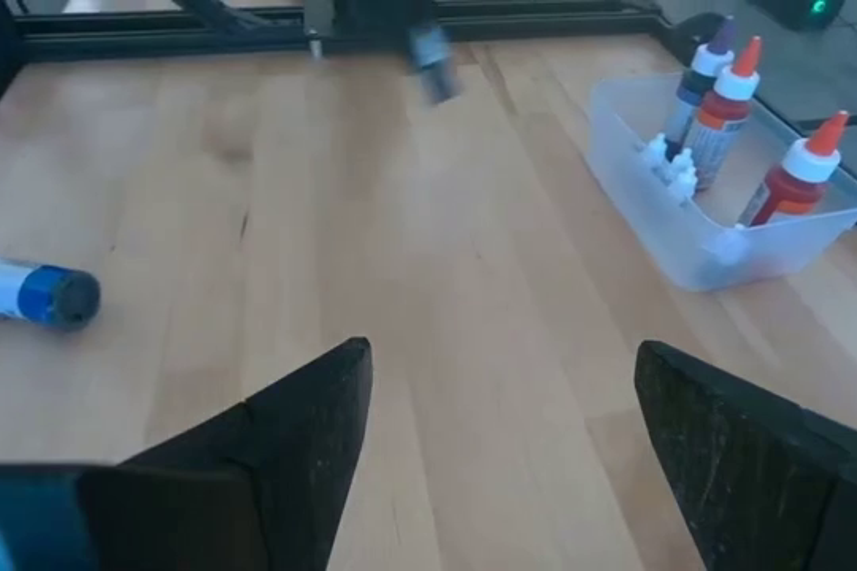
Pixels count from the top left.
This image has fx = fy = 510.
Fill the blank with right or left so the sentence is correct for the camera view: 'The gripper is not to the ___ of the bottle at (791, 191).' right
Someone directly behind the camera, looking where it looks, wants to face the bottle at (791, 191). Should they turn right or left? right
